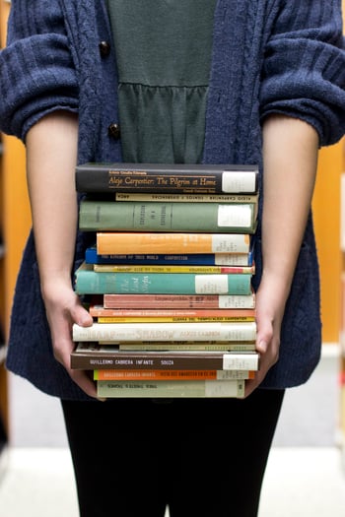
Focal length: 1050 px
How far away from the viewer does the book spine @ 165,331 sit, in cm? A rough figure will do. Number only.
130
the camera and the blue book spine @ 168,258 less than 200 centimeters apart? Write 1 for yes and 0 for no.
1
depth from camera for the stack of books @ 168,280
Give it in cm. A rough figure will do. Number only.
131
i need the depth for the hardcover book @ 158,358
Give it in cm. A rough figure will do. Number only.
130
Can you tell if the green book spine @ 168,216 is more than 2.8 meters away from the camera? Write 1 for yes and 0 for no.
0
